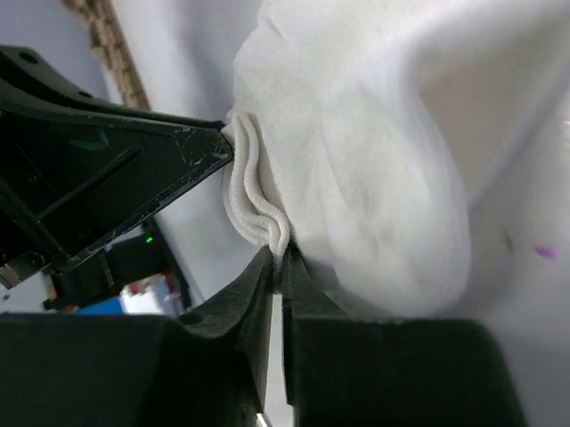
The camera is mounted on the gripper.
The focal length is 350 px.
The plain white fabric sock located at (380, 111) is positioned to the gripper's right.
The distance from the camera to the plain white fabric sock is 3.3 inches.
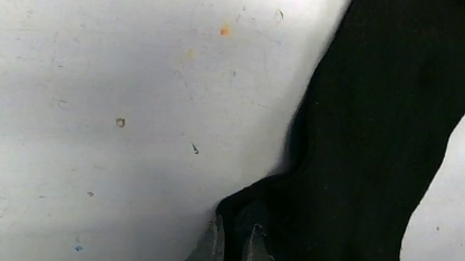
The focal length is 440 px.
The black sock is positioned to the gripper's right.
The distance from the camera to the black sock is 7.0 inches.
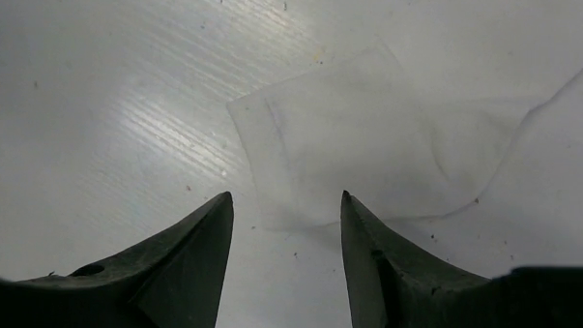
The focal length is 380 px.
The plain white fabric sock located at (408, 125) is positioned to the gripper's right.
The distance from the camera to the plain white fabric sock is 8.3 inches.
